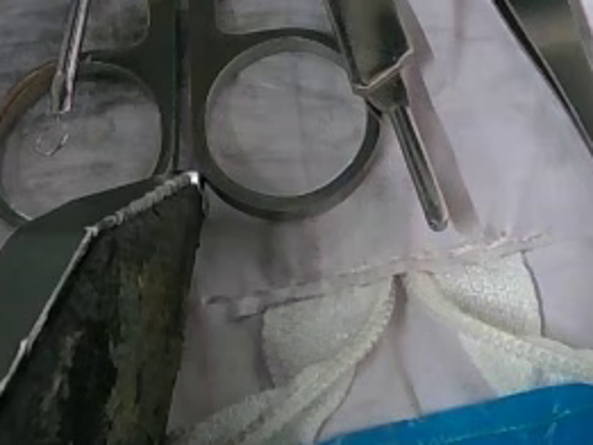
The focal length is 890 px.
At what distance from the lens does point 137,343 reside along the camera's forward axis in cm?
8.2

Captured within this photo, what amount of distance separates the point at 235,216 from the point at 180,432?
0.086ft

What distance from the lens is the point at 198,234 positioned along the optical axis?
0.340 feet

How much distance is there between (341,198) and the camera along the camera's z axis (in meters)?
0.109

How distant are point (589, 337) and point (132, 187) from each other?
0.051 metres

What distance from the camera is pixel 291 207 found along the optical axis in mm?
107

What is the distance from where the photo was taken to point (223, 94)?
119 mm

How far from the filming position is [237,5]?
12.1cm

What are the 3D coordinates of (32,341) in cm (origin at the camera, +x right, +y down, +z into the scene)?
(-1.8, 0.8, 6.6)

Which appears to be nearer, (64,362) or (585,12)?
(64,362)

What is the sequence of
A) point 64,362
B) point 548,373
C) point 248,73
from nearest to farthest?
1. point 64,362
2. point 548,373
3. point 248,73

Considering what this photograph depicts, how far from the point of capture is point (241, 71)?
0.120 m

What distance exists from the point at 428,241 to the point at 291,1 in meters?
0.041

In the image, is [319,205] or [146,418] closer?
[146,418]

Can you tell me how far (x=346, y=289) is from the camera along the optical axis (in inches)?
4.02

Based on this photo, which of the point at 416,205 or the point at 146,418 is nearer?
the point at 146,418

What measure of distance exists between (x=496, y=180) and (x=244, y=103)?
34mm

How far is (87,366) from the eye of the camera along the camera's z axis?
73 mm

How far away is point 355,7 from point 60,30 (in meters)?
0.040

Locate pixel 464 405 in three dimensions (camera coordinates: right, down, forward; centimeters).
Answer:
(1.8, 1.9, 9.5)

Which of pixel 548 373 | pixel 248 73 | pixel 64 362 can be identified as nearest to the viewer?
pixel 64 362

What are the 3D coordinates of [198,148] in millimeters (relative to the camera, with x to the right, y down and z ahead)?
(-12, -9, 113)
